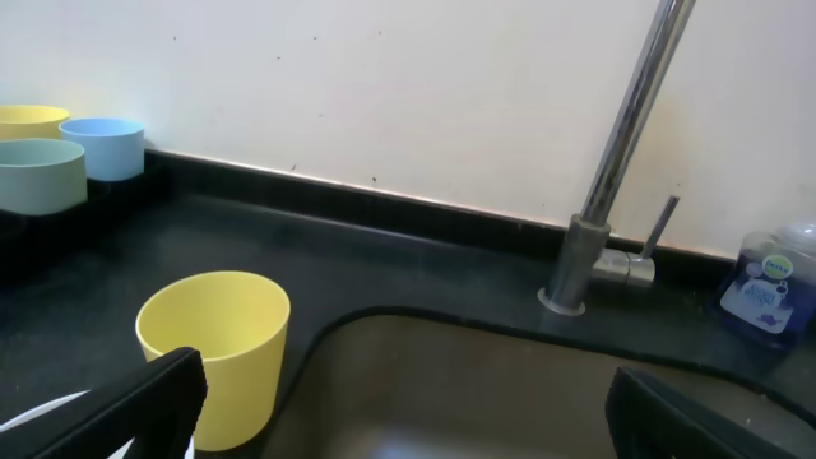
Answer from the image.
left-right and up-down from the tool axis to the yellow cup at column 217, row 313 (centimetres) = 12.2 to the left, 9.2 down
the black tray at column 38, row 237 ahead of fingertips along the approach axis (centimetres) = 23.0
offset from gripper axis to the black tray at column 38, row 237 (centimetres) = 31.4 to the left, 9.2 down
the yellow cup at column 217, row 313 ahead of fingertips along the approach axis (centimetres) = 13.5
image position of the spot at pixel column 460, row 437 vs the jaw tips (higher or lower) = lower
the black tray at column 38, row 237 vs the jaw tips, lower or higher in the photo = higher
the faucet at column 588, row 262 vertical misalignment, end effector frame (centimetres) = 13.3 down
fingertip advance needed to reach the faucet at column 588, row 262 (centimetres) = 26.7
